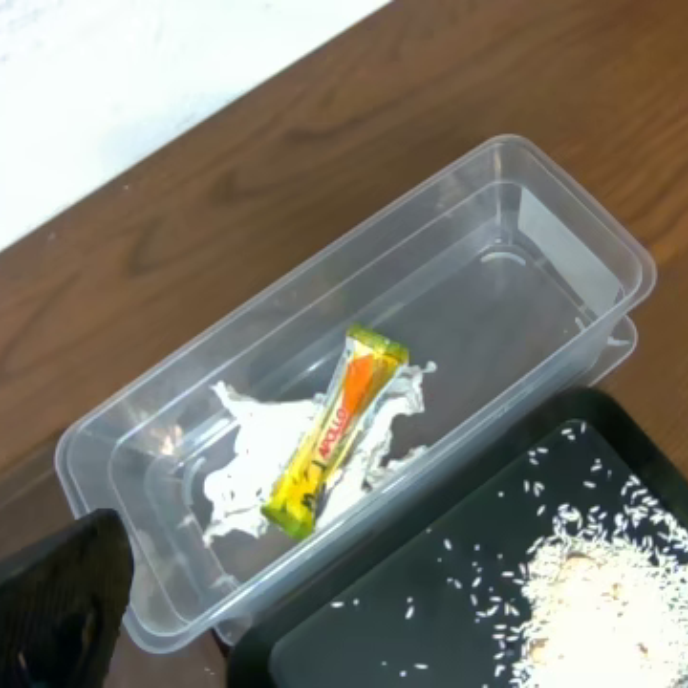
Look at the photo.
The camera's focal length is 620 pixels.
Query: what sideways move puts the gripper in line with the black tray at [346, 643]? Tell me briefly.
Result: Maybe 5.0 centimetres left.
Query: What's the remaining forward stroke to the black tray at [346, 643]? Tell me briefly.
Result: 18.8 centimetres forward.
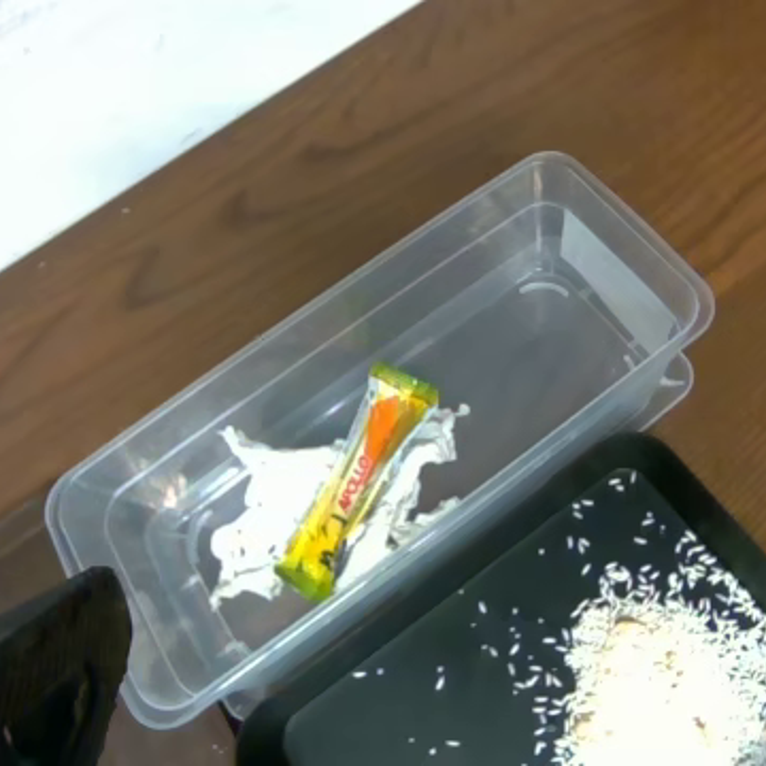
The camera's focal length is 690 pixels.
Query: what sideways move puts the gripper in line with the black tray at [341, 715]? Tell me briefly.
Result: Maybe 6.5 centimetres left.
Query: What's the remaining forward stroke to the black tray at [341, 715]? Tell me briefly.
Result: 18.9 centimetres forward.
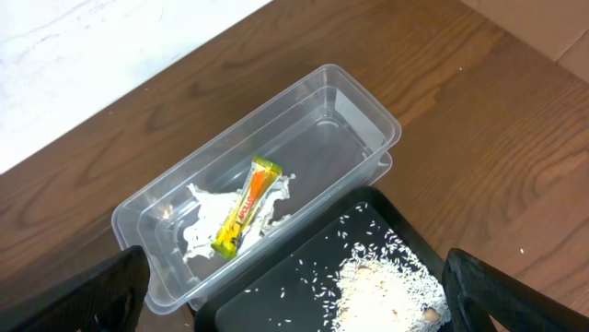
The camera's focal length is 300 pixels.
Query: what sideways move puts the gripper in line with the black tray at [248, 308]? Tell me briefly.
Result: Maybe 5.5 centimetres left.
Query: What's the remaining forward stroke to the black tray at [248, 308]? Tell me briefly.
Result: 19.0 centimetres forward.
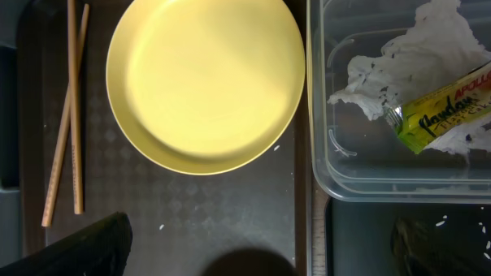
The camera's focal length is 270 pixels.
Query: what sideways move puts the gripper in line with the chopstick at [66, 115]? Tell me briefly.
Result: Maybe 20.2 centimetres left.
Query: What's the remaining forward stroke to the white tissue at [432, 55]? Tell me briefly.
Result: 14.1 centimetres forward.
